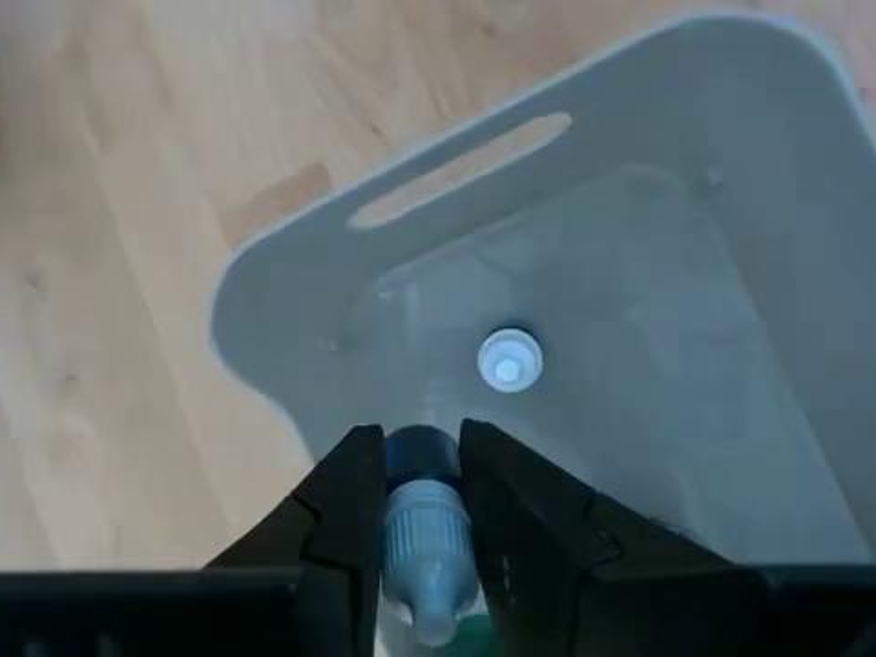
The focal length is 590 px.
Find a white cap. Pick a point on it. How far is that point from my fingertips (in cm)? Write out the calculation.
Where the fingertips would meet: at (417, 438), depth ≈ 11.0 cm
White cap: at (510, 354), depth ≈ 15.5 cm
Forward = object depth − fingertip depth = 15.5 − 11.0 = 4.5 cm
Right of the fingertips ≈ 2.9 cm
Down from the fingertips ≈ -1.4 cm
Distance = √(forward² + right² + down²) = √(4.5² + 2.9² + (-1.4)²) = 5.5 cm
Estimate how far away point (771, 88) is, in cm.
11.9
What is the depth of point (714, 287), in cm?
17.6
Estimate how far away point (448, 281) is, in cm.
20.2
